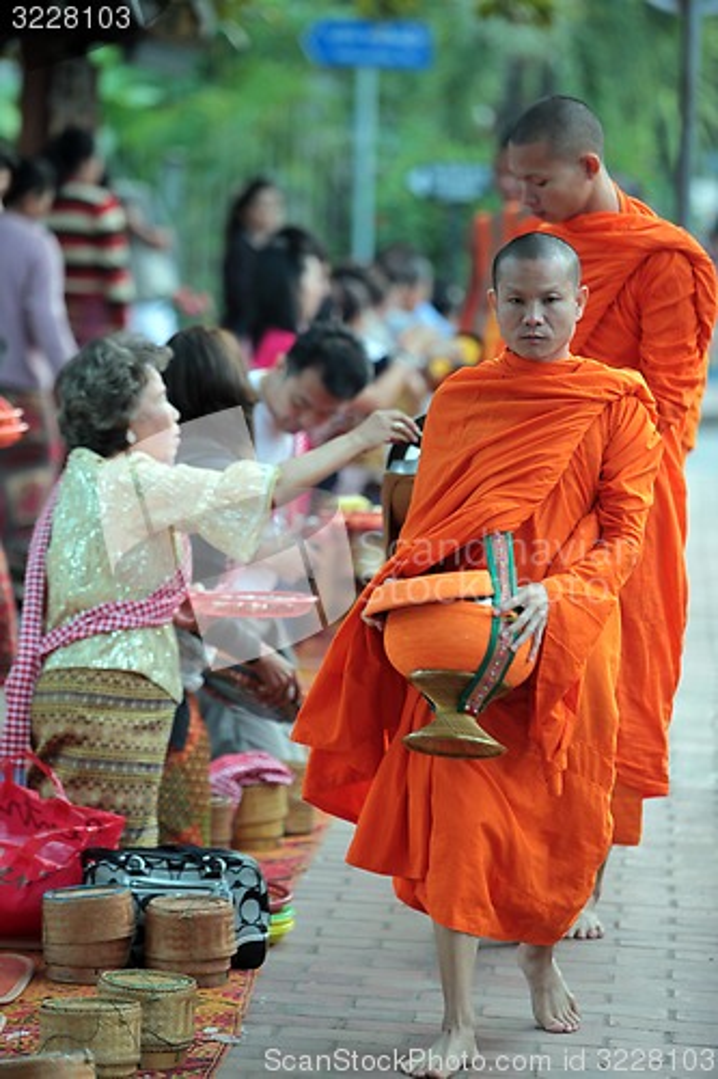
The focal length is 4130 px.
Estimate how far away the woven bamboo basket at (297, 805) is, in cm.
1208.8
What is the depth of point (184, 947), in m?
9.24
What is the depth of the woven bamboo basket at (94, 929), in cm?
923.5
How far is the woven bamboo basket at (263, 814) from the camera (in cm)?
1161.0
